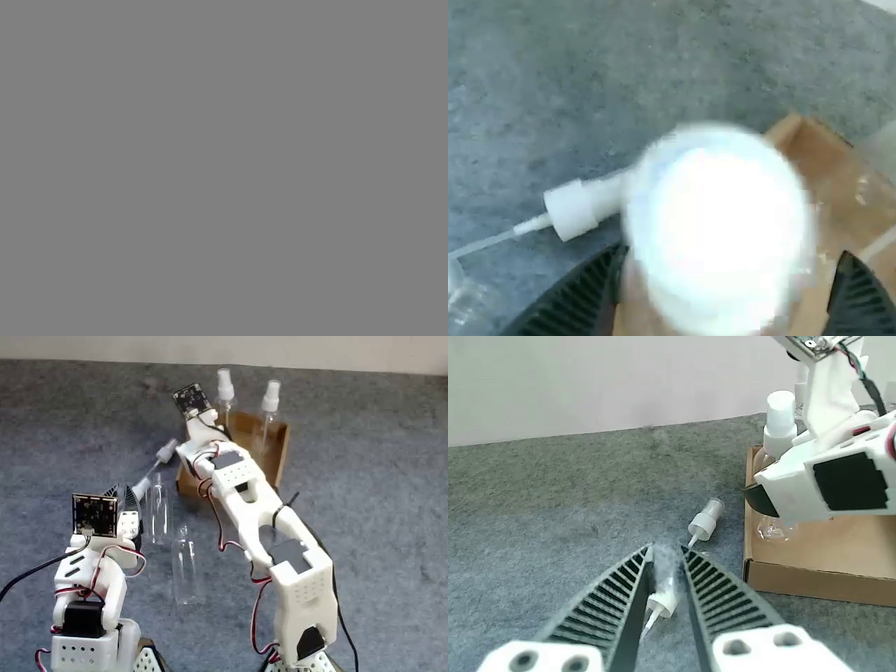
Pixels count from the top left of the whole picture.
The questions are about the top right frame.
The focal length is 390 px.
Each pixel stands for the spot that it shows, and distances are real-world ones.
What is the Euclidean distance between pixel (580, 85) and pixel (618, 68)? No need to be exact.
2 centimetres
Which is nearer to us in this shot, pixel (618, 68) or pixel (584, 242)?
pixel (584, 242)
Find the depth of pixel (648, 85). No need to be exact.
21 centimetres
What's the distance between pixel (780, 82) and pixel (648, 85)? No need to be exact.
7 centimetres
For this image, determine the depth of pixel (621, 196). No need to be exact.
17 centimetres
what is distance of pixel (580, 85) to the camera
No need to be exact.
21 centimetres
